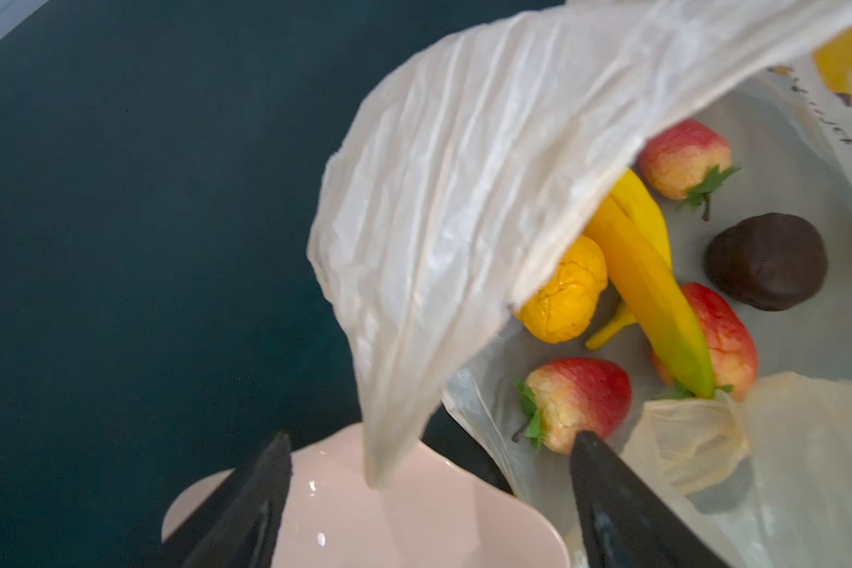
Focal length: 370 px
**Question:** In a list sorted by increasing x-coordinate, would an object exactly at the image centre come before or after the yellow toy banana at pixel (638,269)?
**Answer:** before

**Question:** If you swept your gaze across the photo from one side edge to the other, which edge, left or right, should you start from to reach the red fruit at pixel (576,394) as early as possible?
**Answer:** right

